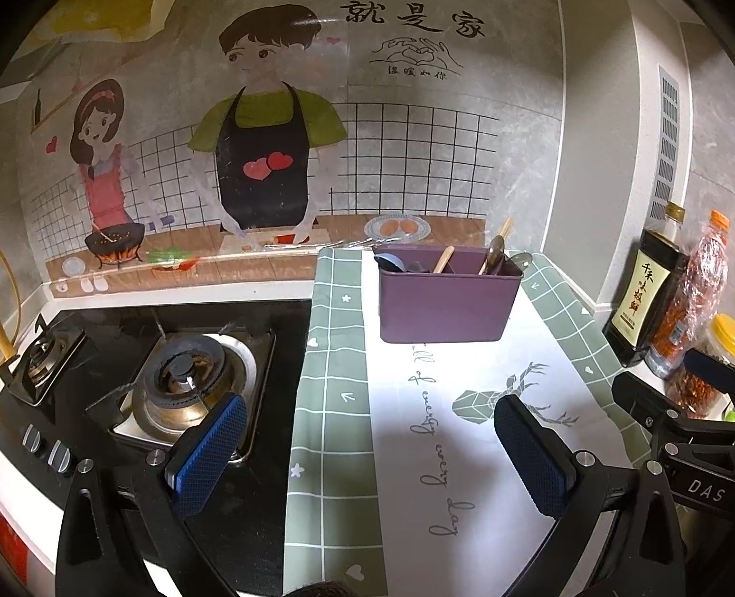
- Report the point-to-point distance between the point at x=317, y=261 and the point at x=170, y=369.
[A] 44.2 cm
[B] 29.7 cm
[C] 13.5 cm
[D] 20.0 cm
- B
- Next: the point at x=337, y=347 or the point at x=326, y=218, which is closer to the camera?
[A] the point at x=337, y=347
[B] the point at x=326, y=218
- A
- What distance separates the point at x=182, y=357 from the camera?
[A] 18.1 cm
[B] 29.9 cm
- B
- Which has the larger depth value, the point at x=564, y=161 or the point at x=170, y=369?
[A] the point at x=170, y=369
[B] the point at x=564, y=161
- B
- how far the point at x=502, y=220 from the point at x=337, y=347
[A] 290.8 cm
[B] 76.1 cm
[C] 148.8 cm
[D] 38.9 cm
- D
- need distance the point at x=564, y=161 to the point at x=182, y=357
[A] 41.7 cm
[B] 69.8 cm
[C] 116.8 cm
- B
